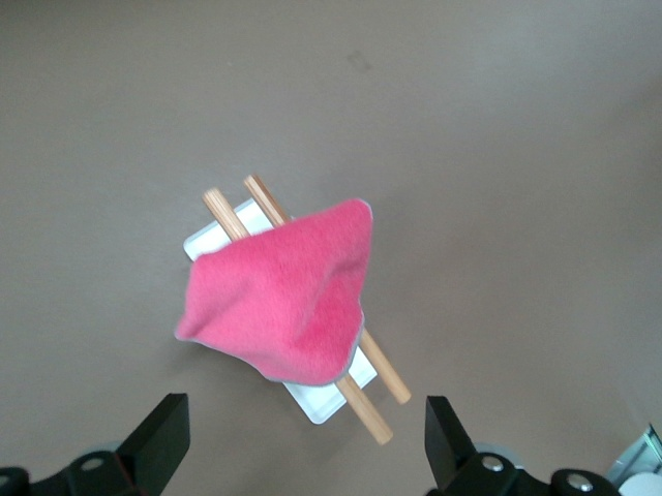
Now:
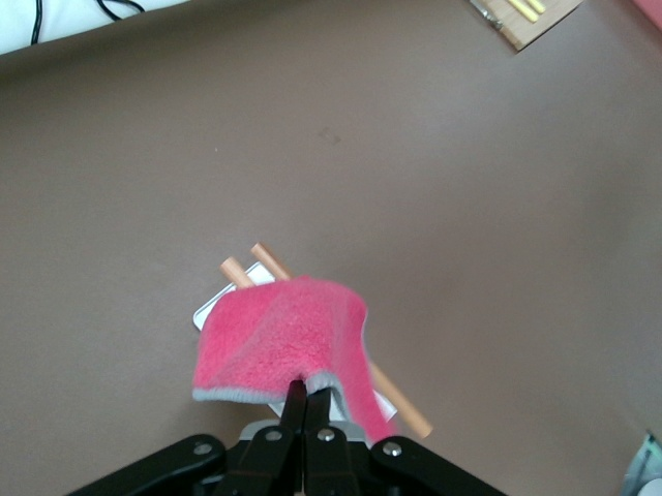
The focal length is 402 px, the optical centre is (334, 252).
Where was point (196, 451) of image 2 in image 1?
on the gripper
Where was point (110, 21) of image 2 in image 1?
out of view
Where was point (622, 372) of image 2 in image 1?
[639, 361]
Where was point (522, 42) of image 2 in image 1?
out of view
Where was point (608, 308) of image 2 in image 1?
[642, 292]
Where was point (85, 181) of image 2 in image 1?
[83, 84]
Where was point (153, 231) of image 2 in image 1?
[152, 148]
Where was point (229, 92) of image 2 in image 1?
out of view
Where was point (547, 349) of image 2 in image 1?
[561, 327]
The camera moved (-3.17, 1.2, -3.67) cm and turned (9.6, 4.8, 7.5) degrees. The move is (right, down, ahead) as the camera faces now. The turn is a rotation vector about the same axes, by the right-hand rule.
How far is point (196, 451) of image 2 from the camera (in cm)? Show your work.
Same point in image 1: it moves with the camera, so can't triangulate
Depth: about 10.7 cm
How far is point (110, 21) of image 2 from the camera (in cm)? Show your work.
Same point in image 1: out of view, so can't triangulate
Depth: about 52.2 cm
